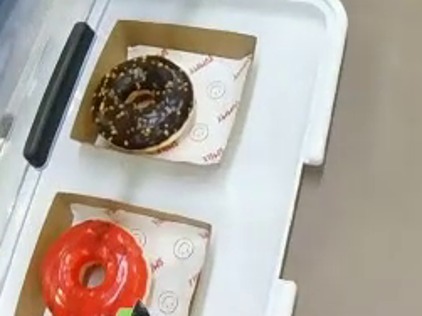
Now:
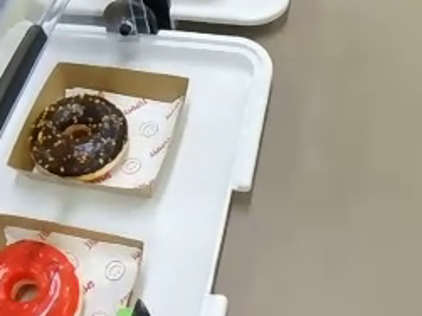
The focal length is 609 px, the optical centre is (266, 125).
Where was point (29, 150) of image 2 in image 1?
[91, 121]
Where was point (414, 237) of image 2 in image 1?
out of view
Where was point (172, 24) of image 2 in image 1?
out of view
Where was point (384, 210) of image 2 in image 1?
out of view
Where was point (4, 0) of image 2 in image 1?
out of view
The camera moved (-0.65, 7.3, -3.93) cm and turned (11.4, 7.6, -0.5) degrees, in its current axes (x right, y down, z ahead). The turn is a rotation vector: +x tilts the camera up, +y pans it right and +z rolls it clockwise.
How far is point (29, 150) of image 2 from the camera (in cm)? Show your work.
Same point in image 1: (91, 121)
Lens distortion: too large to triangulate
Depth ≈ 53.7 cm
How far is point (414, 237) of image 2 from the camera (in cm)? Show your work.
Same point in image 1: out of view, so can't triangulate
Depth ≈ 51.4 cm
